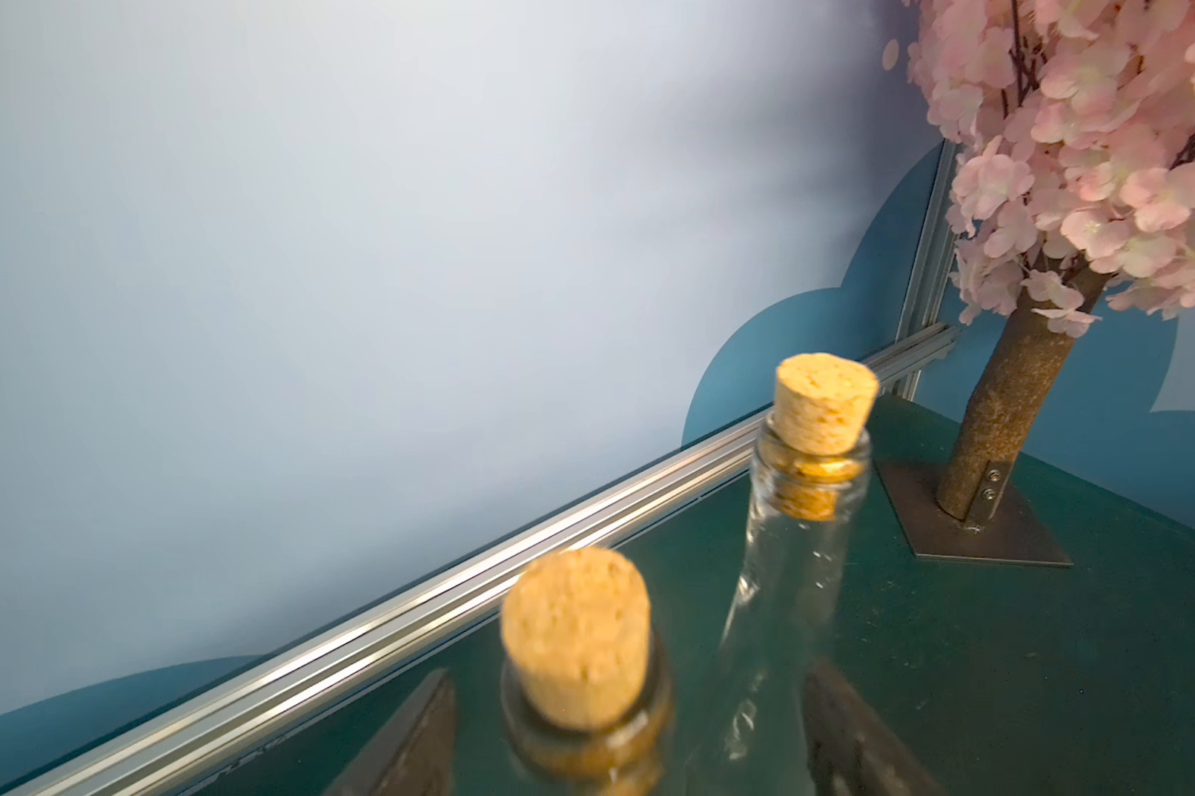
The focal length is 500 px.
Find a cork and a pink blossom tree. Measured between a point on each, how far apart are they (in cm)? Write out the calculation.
Cork: pixel (827, 390), depth ~ 11.6 cm
Pink blossom tree: pixel (1129, 56), depth ~ 29.2 cm
Difference across the image ~ 30.8 cm
Depth difference = 29.2 - 11.6 = 17.6 cm
Total distance = sqrt(difference across the image**2 + depth difference**2) = sqrt(30.8**2 + 17.6**2) = 35.5 cm
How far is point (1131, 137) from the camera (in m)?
0.31
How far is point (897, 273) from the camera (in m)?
0.66
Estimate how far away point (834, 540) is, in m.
0.14
